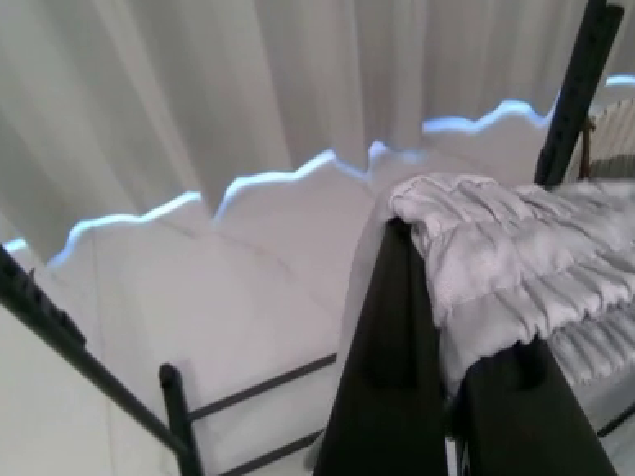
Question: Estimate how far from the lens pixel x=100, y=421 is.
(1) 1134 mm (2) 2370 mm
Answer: (1)

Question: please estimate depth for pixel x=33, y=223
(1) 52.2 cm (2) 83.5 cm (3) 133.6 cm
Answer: (3)

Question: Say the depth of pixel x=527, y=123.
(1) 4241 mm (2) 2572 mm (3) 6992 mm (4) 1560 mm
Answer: (4)

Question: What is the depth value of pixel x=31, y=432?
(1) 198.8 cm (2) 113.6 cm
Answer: (2)

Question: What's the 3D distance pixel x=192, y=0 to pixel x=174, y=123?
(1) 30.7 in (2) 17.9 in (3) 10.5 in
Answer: (3)

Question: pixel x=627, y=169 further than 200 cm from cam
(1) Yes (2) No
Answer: (2)

